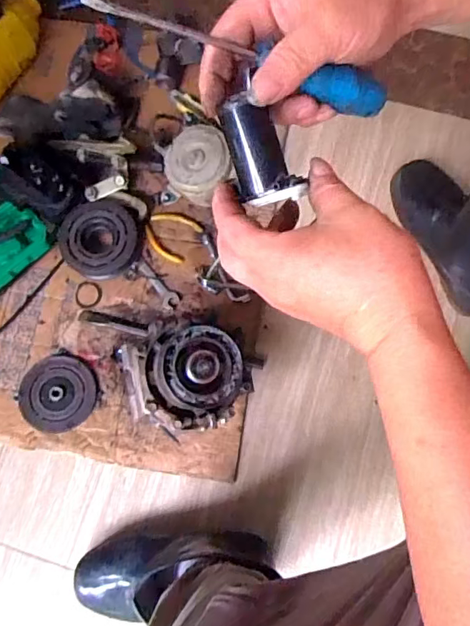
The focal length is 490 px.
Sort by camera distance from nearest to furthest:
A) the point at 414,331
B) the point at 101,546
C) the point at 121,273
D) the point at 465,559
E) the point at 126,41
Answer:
the point at 465,559
the point at 414,331
the point at 101,546
the point at 121,273
the point at 126,41

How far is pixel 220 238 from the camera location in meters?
0.296

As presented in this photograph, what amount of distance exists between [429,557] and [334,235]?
0.501 feet

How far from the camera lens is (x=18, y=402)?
700 mm

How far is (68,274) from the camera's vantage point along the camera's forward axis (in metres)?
0.737

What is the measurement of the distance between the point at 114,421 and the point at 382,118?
0.625 metres

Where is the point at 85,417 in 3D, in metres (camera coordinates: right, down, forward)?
(-0.211, 0.147, 0.692)

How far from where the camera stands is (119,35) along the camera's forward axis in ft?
2.712

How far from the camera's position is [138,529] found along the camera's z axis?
0.658 meters

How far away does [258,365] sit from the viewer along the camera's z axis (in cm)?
69.7

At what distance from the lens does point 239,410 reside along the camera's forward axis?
688 mm

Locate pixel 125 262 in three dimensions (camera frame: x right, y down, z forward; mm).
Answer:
(-158, -73, 709)

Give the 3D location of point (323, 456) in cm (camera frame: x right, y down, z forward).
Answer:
(12.2, 19.8, 67.4)

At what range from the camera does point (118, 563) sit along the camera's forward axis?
2.038 feet

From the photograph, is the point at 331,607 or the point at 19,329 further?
the point at 19,329

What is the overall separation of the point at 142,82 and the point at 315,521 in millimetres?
716

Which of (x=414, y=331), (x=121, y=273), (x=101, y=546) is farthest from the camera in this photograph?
(x=121, y=273)

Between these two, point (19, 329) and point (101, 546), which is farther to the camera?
point (19, 329)

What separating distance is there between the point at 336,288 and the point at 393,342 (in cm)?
3.8

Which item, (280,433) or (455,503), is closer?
(455,503)

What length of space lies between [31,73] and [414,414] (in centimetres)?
87.5

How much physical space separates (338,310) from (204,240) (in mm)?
504

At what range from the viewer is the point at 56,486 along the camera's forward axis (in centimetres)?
69.0
